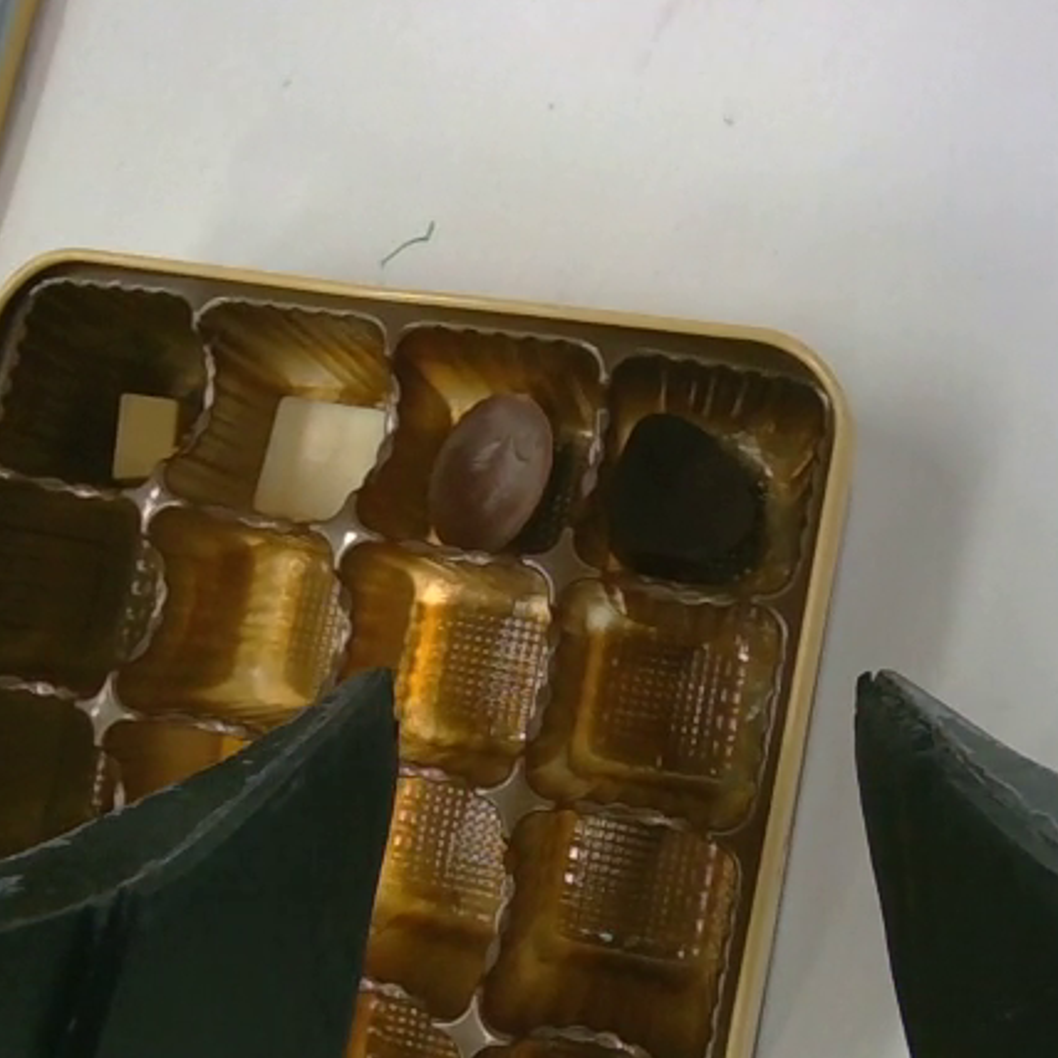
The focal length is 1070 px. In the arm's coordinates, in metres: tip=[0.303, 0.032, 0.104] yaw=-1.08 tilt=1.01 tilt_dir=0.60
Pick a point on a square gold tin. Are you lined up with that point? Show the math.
Square gold tin: at (660, 697)
Where the gripper would land if it went straight down: (696, 692)
Offset right in the picture ≈ -0.009 m
Offset up in the picture ≈ -0.001 m
Picture right, in the arm's axes = (cos(yaw), sin(yaw)) = (cos(-1.08), sin(-1.08)) = (0.471, -0.882)
Picture up, in the arm's axes = (-sin(yaw), cos(yaw)) = (0.882, 0.471)
Move = offset right × picture right + offset up × picture up = -0.009 × (0.471, -0.882) + (-0.001) × (0.882, 0.471) = (-0.005, 0.007) m
Goal = tip + move = (0.303, 0.032) + (-0.005, 0.007) = (0.298, 0.039) m
Length of the move = √((-0.005)² + 0.007²) = 0.009 m
Lined up (within 0.02 m)? 0.009 < 0.02, so yes
